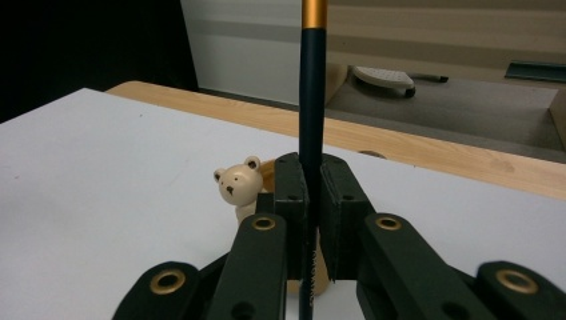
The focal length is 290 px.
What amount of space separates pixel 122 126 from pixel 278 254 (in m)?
0.45

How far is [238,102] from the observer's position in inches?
20.43

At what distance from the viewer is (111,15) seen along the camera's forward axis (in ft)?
3.68

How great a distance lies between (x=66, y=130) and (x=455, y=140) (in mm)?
1527

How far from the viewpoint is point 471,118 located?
156.9cm

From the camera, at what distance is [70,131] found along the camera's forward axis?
0.43 metres

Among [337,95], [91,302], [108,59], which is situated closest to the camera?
[91,302]

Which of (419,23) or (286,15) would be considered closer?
(419,23)

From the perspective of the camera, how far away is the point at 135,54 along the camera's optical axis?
4.127 feet

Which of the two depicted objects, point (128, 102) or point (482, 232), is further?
point (128, 102)

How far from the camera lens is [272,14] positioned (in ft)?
4.47

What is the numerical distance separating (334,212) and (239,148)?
0.30 meters

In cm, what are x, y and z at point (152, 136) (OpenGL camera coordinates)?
(-18.1, 3.2, -40.5)

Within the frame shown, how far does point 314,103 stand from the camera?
91 millimetres

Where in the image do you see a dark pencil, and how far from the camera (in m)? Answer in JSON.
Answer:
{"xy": [310, 100], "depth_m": 0.091}

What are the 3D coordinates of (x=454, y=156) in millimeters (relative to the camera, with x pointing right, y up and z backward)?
(217, 4, -365)

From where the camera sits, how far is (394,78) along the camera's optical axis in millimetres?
1741

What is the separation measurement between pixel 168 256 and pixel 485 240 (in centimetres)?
26.8
